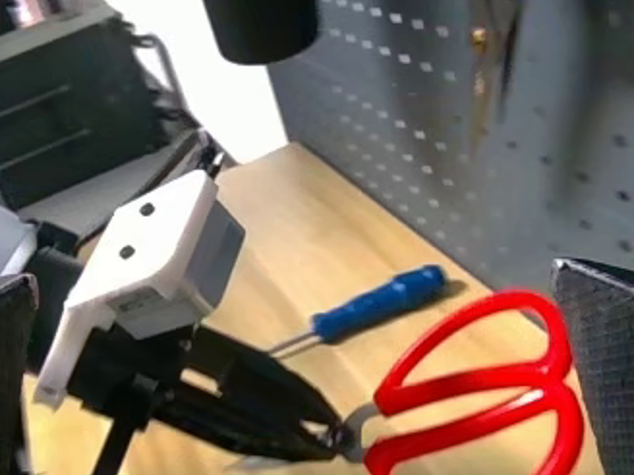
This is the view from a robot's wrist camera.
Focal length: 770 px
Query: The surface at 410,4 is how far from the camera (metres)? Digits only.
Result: 0.406
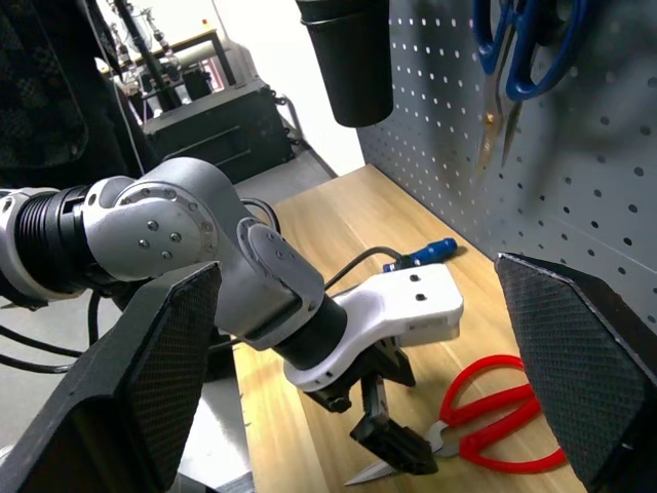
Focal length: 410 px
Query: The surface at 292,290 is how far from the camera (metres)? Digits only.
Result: 0.226
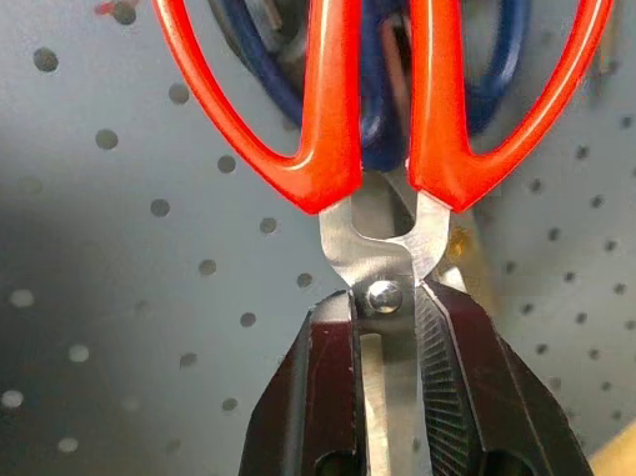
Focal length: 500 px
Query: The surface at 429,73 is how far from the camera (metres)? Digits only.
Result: 0.081
